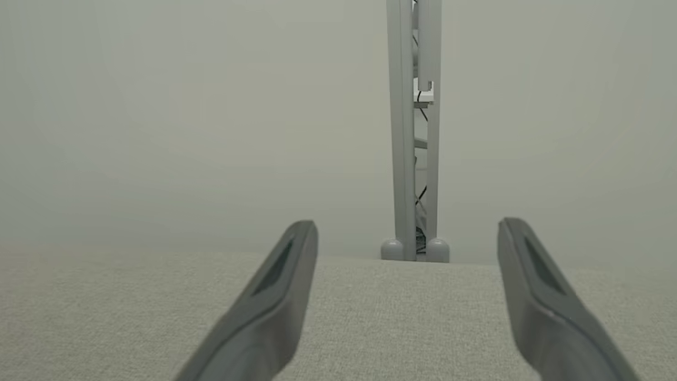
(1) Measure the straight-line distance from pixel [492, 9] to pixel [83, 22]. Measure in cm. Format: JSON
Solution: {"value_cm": 59.1}
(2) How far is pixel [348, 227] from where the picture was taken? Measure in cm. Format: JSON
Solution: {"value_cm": 74.5}
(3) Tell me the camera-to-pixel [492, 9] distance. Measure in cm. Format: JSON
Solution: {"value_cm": 57.9}
